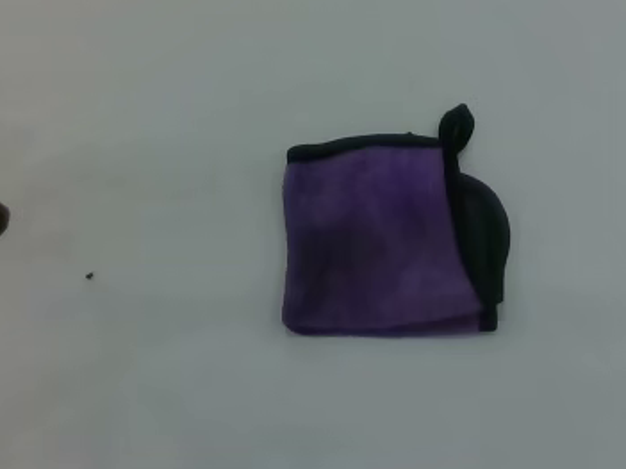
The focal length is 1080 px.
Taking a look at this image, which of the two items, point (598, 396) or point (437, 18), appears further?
point (437, 18)

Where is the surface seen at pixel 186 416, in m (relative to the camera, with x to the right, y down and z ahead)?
(-0.063, 0.090, 0.535)

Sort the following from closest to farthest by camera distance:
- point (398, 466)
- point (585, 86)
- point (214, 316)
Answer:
point (398, 466) < point (214, 316) < point (585, 86)

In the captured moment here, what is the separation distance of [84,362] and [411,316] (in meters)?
0.169

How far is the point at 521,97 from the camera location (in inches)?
25.29

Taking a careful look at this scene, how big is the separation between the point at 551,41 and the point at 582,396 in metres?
0.244

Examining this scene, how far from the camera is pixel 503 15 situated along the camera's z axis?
0.684 meters

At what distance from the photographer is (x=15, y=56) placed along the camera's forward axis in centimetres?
69.5

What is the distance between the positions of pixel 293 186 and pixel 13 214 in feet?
0.518

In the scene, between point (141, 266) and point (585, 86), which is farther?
point (585, 86)

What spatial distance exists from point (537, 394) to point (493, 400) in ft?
0.073

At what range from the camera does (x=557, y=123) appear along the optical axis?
0.628 metres

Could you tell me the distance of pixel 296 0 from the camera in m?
0.706

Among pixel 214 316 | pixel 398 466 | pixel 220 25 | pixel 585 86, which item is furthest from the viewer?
pixel 220 25

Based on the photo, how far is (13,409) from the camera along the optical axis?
21.45 inches

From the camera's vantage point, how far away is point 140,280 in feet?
1.922

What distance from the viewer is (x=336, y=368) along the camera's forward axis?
0.544 meters

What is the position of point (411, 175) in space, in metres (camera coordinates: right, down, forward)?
(0.054, -0.032, 0.595)

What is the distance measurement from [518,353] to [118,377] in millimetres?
202

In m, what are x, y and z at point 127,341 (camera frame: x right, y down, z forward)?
(-0.096, 0.056, 0.563)

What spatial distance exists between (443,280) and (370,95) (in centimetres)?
14.7

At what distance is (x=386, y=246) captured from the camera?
0.576 meters
